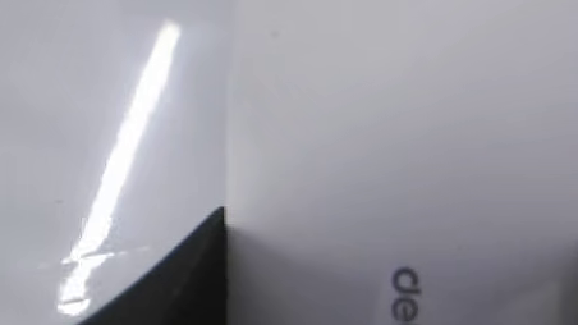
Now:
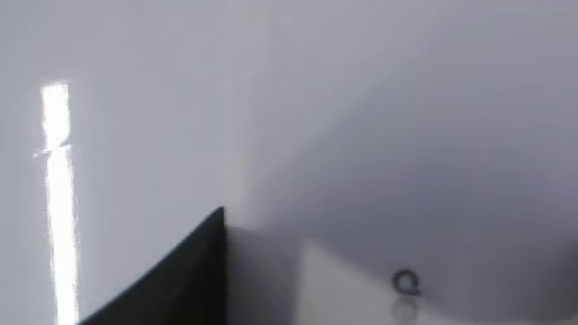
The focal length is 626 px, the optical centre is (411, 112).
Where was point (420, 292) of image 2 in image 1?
moved
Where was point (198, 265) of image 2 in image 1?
on the gripper
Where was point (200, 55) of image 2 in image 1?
out of view
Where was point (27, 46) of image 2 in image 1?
out of view
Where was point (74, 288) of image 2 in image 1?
out of view
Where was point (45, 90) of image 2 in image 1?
out of view
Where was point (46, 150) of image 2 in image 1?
out of view
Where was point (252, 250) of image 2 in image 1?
moved
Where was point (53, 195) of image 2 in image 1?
out of view
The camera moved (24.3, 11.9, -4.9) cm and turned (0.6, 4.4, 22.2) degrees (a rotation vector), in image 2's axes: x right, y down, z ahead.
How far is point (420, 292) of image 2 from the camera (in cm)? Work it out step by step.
Same point in image 1: it moved, so can't triangulate
Depth ≈ 10.6 cm
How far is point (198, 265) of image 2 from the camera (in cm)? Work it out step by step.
Same point in image 1: it moves with the camera, so can't triangulate
Depth ≈ 9.3 cm
